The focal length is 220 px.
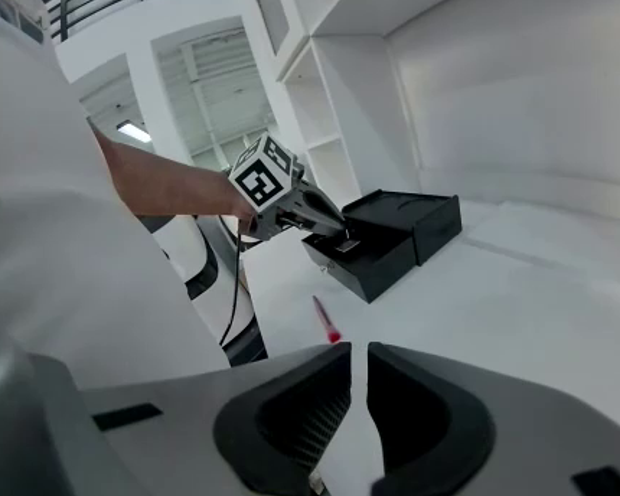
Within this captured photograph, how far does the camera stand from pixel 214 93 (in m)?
3.090

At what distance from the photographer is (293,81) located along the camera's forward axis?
650 millimetres

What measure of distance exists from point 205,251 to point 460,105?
1.298 meters

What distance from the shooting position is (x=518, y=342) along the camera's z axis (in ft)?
0.522

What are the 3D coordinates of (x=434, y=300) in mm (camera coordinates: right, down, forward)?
(172, 77, 270)

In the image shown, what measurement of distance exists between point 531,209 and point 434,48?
1.499ft

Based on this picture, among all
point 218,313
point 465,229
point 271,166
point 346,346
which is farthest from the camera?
point 218,313

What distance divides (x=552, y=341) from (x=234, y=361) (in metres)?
1.423

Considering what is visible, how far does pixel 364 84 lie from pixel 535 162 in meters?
0.455

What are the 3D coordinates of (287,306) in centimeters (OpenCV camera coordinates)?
(-4.4, 10.9, 41.1)

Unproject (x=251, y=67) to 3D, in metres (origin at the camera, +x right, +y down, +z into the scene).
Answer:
(-0.968, -2.561, 2.654)

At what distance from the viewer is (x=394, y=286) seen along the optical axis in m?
0.333

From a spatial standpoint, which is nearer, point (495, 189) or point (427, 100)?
point (495, 189)

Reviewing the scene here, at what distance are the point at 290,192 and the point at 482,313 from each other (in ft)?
1.039

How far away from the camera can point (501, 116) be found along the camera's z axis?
308 mm

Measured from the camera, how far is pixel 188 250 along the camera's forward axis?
1113 millimetres

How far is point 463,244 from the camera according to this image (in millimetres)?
337

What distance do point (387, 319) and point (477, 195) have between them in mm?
438

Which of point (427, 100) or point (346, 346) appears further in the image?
point (427, 100)

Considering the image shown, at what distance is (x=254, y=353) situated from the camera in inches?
51.10

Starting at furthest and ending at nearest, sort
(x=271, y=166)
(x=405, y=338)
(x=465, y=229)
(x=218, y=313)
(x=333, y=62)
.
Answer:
(x=218, y=313) → (x=333, y=62) → (x=465, y=229) → (x=271, y=166) → (x=405, y=338)

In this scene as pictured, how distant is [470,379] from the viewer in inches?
2.33
